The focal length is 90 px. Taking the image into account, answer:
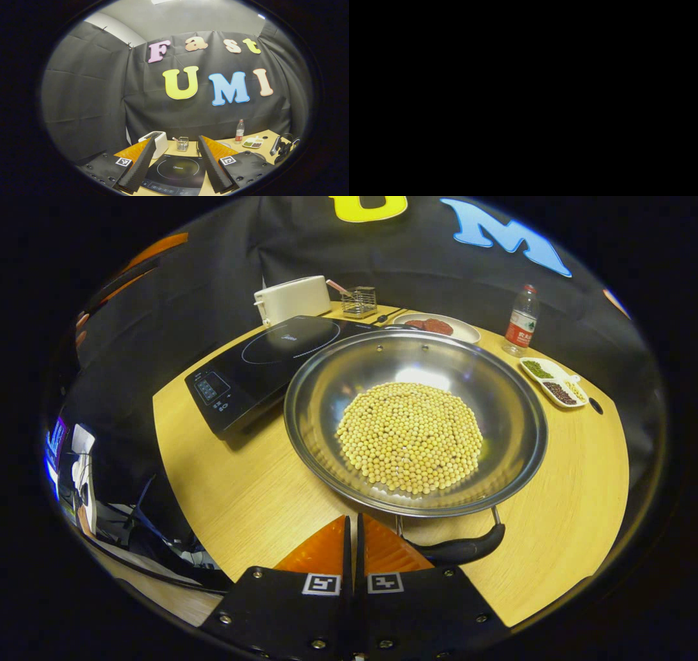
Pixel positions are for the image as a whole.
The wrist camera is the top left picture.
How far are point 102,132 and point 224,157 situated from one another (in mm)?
955

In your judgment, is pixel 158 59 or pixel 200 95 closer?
pixel 200 95

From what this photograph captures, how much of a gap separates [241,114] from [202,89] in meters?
0.470

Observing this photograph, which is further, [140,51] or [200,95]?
[140,51]

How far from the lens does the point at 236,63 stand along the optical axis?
712 mm

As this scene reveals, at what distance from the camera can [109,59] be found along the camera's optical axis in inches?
31.66

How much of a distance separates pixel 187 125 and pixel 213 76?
1.861 ft

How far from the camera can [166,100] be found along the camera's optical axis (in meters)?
0.866

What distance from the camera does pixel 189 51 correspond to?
0.861m

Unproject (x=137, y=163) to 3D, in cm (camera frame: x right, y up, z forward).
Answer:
(-3.9, -7.9, 6.5)

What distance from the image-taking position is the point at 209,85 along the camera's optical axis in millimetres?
777

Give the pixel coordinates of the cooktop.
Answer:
(177,172)

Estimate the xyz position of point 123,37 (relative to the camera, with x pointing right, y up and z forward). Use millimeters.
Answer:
(-1120, 1524, 1338)

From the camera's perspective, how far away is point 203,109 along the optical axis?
2.537 feet

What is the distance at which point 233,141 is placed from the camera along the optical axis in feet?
1.907

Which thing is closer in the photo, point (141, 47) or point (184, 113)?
point (184, 113)

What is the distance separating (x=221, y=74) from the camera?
752mm

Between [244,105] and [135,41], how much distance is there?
2598mm
